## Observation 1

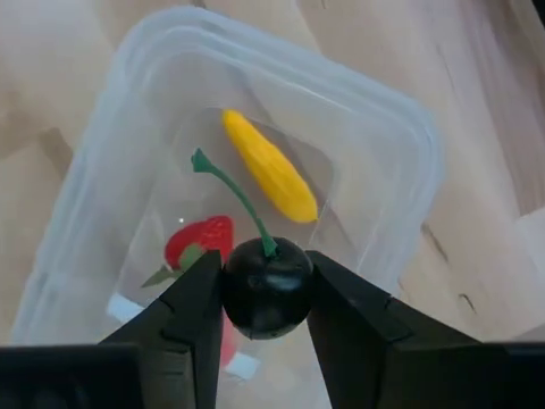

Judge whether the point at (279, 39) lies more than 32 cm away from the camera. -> no
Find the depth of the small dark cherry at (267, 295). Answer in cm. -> Roughly 8 cm.
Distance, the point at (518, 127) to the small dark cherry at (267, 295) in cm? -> It comes to 17 cm.
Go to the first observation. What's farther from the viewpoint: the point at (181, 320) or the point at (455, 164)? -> The point at (455, 164), I'd say.
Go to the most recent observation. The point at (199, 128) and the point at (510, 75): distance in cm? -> Straight line: 15 cm.
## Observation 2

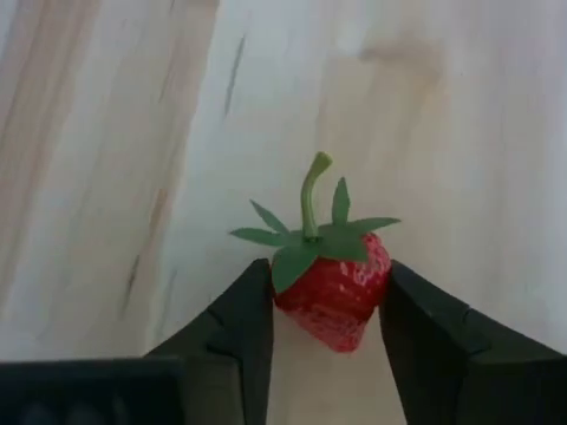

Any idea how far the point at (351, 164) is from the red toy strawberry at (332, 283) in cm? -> approx 5 cm
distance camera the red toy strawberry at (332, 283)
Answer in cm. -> It's 9 cm away.
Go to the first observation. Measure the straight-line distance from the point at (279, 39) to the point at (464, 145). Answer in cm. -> It's about 10 cm.
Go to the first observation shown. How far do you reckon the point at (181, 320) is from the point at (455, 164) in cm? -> Just about 17 cm.
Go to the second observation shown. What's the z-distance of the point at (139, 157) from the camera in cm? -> It's about 13 cm away.
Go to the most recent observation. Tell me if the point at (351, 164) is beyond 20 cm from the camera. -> no
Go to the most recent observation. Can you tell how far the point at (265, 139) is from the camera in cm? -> It's roughly 13 cm from the lens.
